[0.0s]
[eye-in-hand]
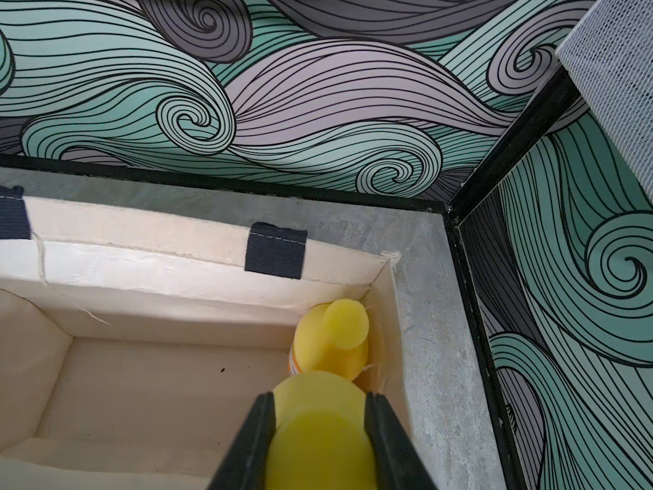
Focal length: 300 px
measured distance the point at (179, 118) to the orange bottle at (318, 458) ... 19.2 inches
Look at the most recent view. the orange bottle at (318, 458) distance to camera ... 2.9 inches
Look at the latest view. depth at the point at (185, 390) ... 13.9 inches
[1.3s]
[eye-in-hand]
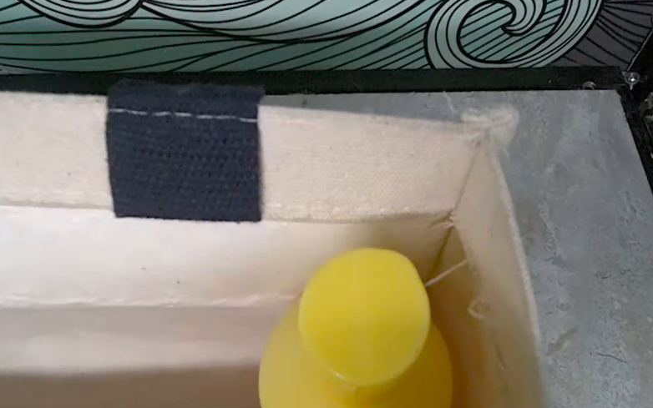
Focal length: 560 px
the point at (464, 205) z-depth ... 5.6 inches
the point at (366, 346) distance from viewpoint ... 4.9 inches
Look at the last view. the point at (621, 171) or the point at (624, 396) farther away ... The point at (621, 171)
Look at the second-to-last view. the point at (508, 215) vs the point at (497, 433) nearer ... The point at (497, 433)
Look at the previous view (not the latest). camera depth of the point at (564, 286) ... 15.5 inches
